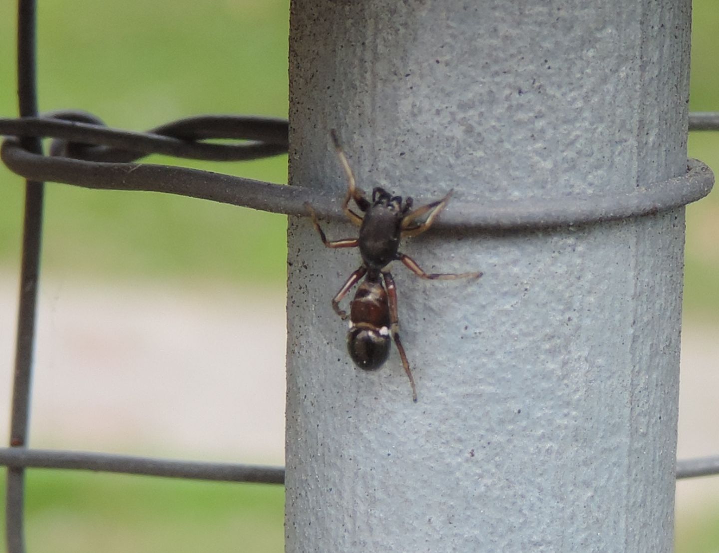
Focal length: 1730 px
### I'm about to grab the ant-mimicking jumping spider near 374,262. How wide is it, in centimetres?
0.9 cm

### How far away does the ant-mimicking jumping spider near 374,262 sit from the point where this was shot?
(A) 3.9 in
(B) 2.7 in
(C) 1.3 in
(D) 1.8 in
(A) 3.9 in

